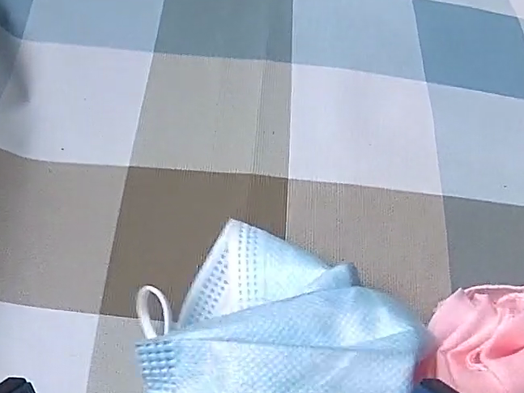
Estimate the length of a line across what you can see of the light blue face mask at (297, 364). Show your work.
Physical size ~ 7.3 cm
Edge pixels: (136, 347), (411, 376)
Apparent size = sqrt((411 - 136)**2 + (376 - 347)**2) = 277 px
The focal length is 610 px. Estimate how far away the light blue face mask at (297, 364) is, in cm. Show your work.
Distance from the camera = focal length * physical size / apparent size = 610 * 7.3 / 277 = 16.1 cm
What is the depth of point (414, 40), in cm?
27.1
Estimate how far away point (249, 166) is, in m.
0.23
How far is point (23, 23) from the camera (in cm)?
26.0
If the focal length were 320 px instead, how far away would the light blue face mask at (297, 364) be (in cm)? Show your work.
Distance from the camera = focal length * physical size / apparent size = 320 * 7.3 / 277 = 8.4 cm
